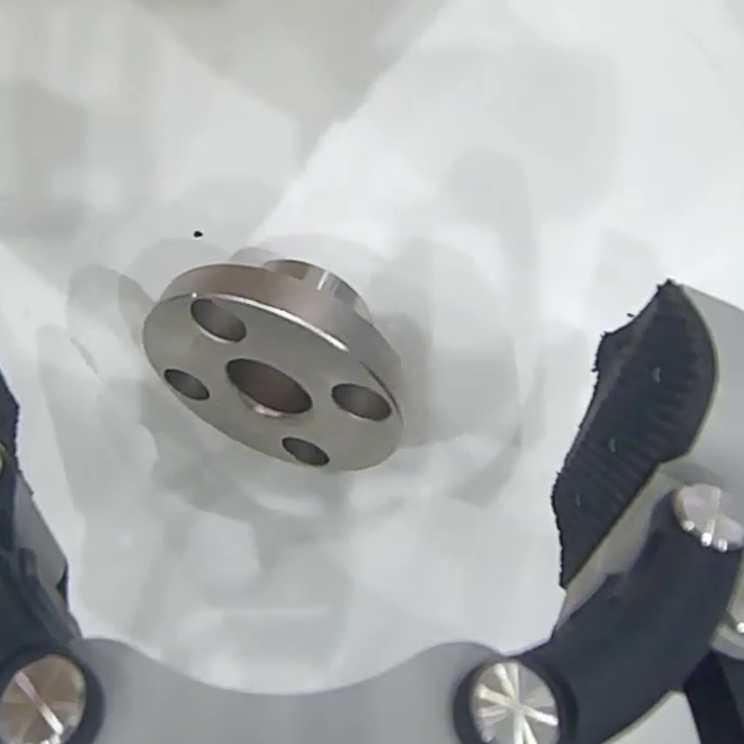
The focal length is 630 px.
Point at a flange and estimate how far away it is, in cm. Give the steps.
Location: (274, 384)
Edges: (165, 288), (401, 423)
Span in pixels = sqrt((401 - 165)^2 + (423 - 288)^2) = 272 px
Real span ≈ 5.4 cm
Distance = focal length * real span / span in pixels = 630 * 5.4 / 272 = 12.5 cm
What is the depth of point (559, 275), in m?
0.15
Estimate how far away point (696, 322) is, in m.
0.09
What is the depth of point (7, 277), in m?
0.16
